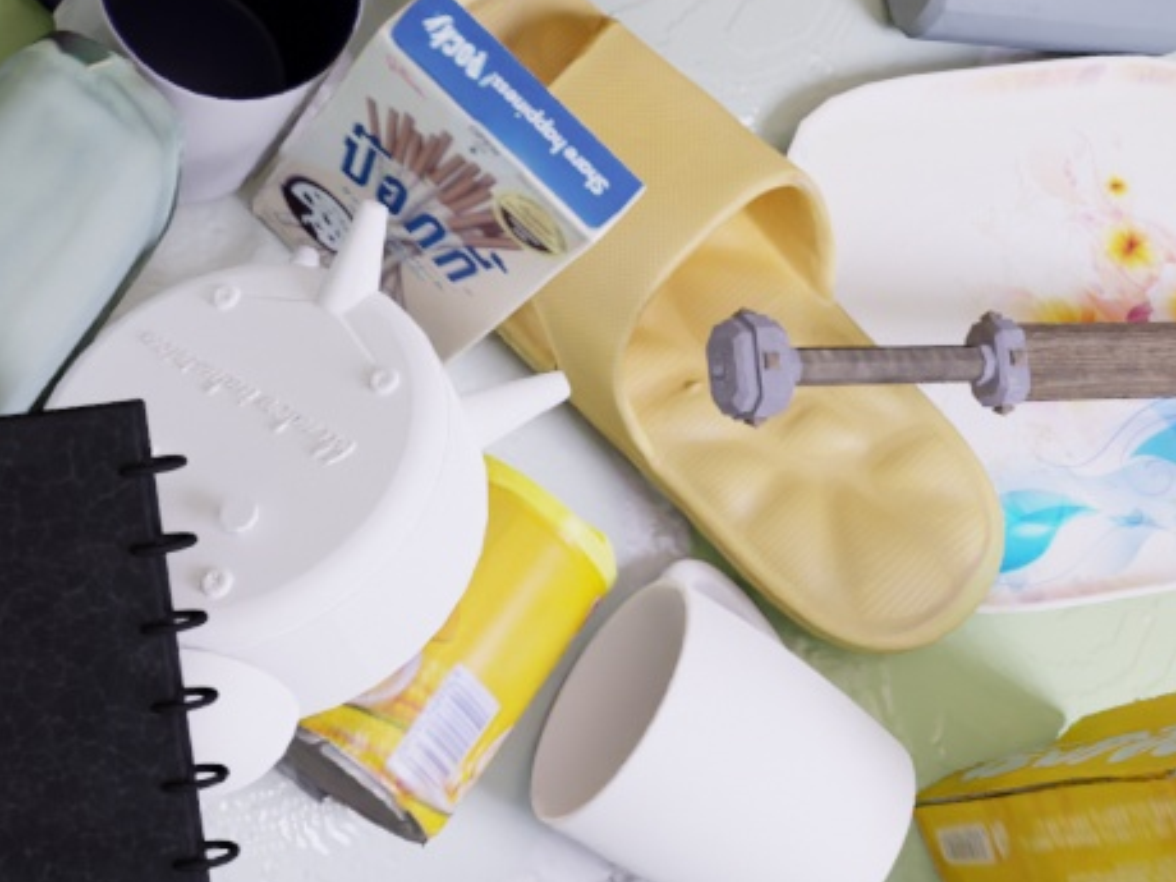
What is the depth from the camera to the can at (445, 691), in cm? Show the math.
Edges: (562, 501), (347, 808)
Physical size across the view ≈ 11.0 cm
Size in pixels = √((562 - 347)² + (808 - 501)²) = 375 px
Focal length ≈ 2350 px
Distance = focal length · physical size / size in pixels = 2350 · 11.0 / 375 = 68.9 cm
